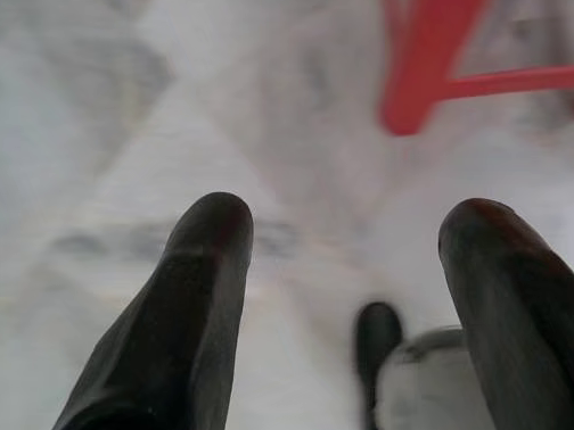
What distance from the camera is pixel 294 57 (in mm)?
765

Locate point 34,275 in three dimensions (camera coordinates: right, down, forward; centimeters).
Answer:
(-40.1, 9.7, 76.0)

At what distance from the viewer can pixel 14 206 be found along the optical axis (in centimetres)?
78.9

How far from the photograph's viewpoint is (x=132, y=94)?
30.96 inches

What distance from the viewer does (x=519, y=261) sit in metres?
0.07

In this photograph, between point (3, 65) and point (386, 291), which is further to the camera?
point (3, 65)

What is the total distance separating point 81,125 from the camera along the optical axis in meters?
0.79

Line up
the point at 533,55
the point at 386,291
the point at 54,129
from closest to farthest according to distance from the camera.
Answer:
the point at 386,291
the point at 533,55
the point at 54,129

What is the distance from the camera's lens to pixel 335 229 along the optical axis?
0.68 metres

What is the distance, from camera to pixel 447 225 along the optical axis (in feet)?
0.34

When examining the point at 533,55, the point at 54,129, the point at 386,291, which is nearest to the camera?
the point at 386,291

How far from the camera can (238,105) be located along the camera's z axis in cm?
75.8

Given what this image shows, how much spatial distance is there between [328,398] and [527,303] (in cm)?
61.4

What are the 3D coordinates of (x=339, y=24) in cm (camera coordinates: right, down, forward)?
(8.9, -32.1, 76.8)

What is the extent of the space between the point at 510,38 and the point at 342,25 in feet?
0.92

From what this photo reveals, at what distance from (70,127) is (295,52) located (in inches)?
15.71

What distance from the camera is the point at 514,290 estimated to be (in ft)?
0.23

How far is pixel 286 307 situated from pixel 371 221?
17.5cm

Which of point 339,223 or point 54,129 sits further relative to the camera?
point 54,129

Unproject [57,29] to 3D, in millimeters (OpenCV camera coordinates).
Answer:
(-404, -329, 830)

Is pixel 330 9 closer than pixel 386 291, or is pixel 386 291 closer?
pixel 386 291

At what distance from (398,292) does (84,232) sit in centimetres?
49.8

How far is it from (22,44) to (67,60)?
95mm
